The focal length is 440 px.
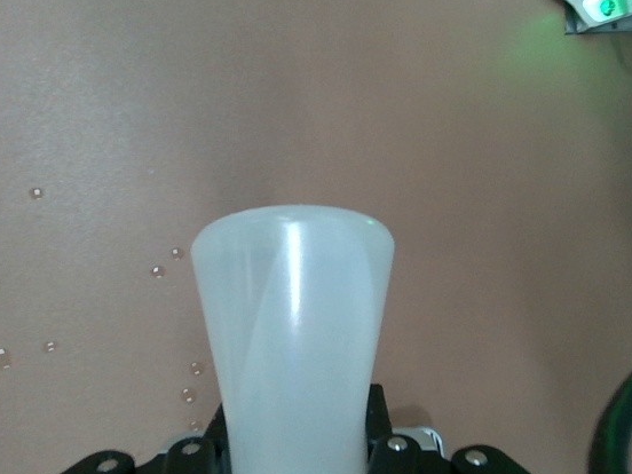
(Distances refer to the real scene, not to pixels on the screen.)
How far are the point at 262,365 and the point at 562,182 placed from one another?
446 millimetres

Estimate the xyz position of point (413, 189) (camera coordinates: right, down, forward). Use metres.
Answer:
(0.090, -0.044, 0.406)

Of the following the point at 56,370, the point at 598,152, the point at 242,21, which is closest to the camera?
the point at 56,370

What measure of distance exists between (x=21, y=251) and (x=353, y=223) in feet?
0.920

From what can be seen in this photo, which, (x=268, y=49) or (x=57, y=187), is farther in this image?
(x=268, y=49)

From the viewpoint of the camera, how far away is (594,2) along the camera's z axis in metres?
0.462

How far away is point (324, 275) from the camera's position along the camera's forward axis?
12.5 centimetres

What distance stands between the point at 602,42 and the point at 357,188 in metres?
0.360

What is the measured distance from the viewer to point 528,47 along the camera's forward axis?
46.2 cm

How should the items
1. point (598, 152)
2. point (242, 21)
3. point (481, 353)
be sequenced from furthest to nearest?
point (598, 152), point (481, 353), point (242, 21)

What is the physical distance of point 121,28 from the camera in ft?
1.129

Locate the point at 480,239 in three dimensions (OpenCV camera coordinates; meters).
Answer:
(0.159, 0.003, 0.422)

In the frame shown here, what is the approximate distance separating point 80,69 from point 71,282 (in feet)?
0.513

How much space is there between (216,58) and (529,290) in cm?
36.2

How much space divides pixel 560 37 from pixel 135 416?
1.820 feet

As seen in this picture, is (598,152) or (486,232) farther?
(598,152)

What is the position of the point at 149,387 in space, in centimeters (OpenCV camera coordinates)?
(-12.2, 11.0, 32.6)

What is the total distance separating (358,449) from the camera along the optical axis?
12.4 cm

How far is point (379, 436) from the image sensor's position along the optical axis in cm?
12.0

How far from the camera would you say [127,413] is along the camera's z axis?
0.321 metres

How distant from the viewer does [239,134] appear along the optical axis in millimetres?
364

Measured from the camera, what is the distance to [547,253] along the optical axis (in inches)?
17.52
